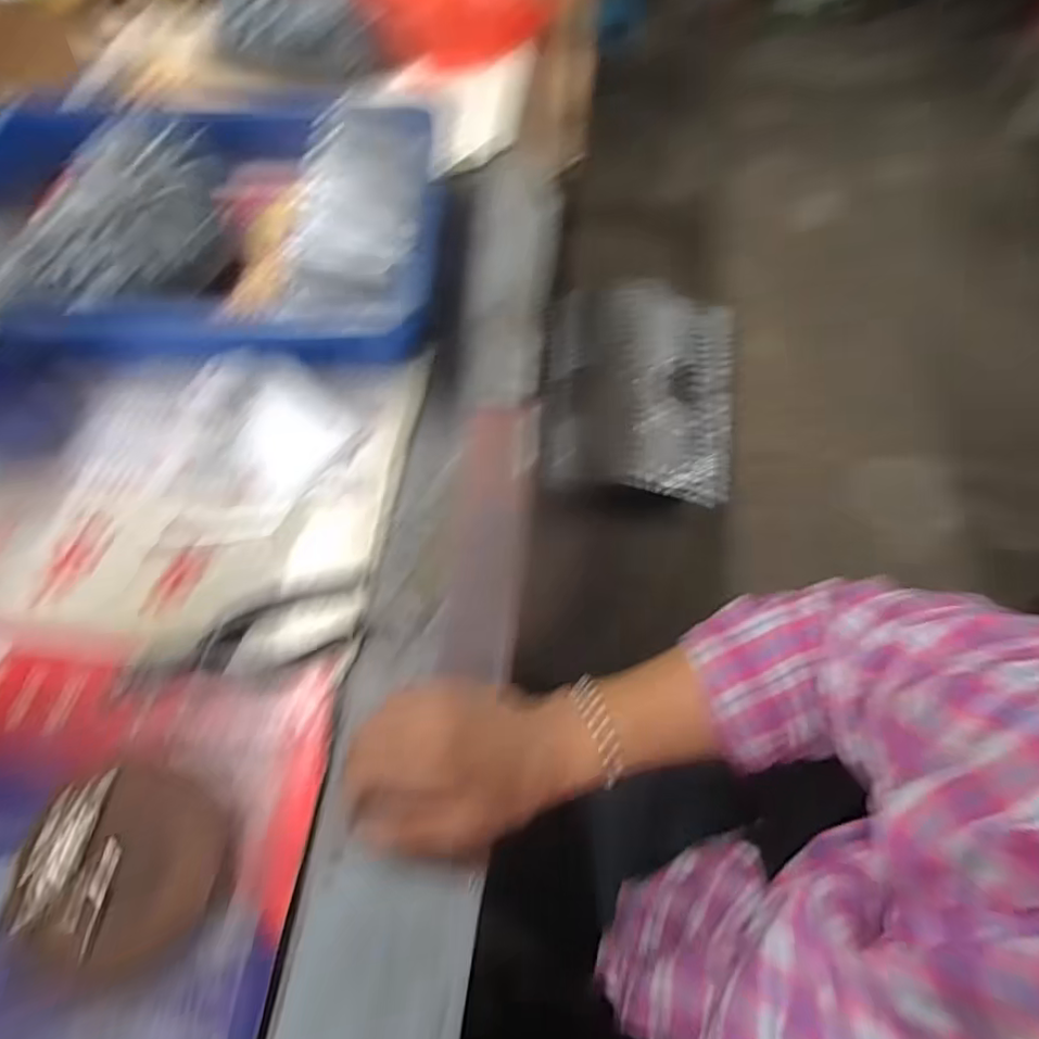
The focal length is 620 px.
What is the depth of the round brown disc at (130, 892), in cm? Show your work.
Edge pixels: (117, 765), (117, 988)
Actual size ≈ 12.7 cm
Size in the image = 988 − 765 = 223 px
Distance = focal length × actual size ÷ size in the image = 620 × 12.7 ÷ 223 = 35.3 cm
